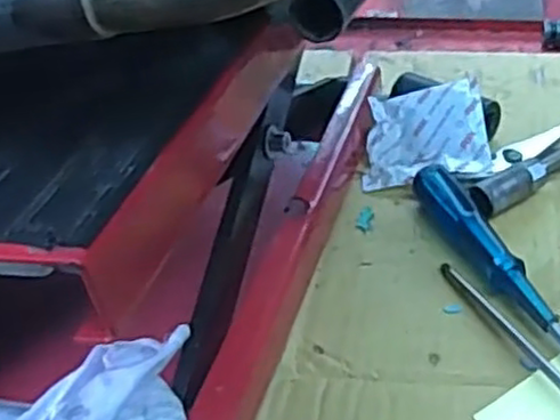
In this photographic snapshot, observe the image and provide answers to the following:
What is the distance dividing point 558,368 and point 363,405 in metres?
0.100

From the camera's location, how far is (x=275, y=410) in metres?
0.398

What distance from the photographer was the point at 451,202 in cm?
46.7

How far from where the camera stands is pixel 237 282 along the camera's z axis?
16.43 inches

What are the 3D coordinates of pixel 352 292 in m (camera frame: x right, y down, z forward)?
(0.043, 0.048, 0.459)

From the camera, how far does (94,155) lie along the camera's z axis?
0.973 feet

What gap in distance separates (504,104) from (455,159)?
0.335ft

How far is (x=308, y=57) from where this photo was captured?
68.8 centimetres

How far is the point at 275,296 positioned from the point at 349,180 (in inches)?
5.30

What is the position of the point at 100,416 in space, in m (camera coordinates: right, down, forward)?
(-0.069, 0.082, 0.331)

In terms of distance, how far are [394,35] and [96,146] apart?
1.539 ft

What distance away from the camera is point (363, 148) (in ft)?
1.828

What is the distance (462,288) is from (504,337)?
0.147ft

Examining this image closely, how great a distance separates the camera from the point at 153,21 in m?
0.272

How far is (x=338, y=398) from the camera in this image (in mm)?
399

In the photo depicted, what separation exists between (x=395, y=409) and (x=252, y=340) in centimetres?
8.3

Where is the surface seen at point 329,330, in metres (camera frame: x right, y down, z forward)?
(0.028, 0.066, 0.438)

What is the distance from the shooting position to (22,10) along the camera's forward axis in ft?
0.909
